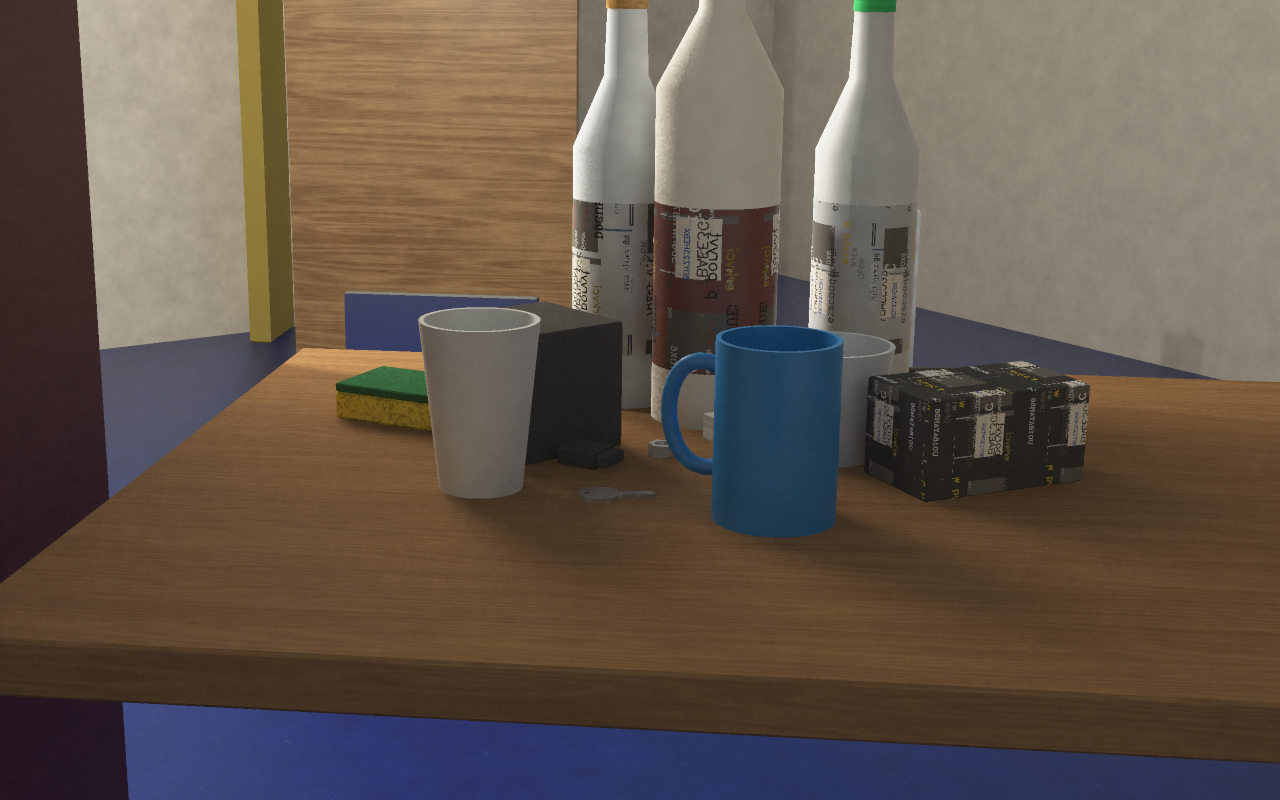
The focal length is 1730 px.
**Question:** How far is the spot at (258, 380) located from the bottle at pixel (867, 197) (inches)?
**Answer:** Roughly 114 inches

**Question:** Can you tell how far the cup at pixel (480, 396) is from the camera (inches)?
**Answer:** Roughly 40 inches

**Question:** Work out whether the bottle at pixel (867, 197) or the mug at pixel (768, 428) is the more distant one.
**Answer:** The bottle

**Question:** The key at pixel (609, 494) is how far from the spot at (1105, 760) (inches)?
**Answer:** Roughly 51 inches

